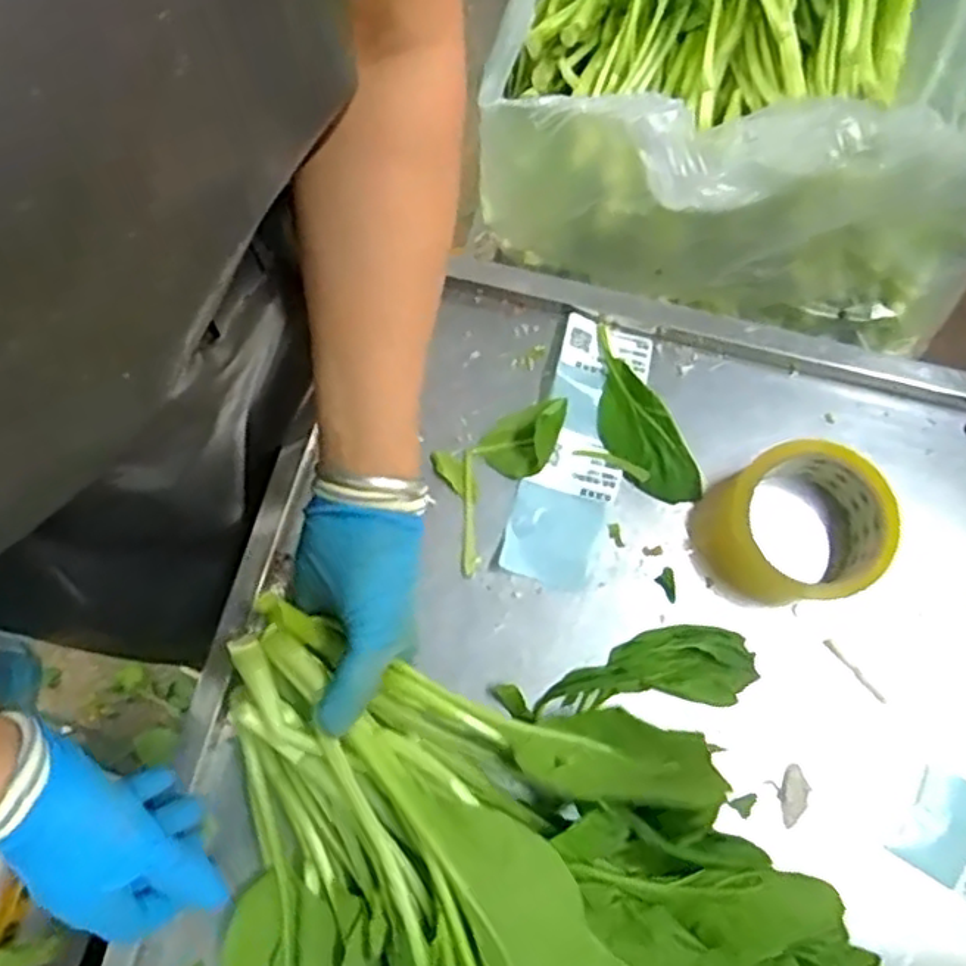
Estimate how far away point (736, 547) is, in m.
0.480
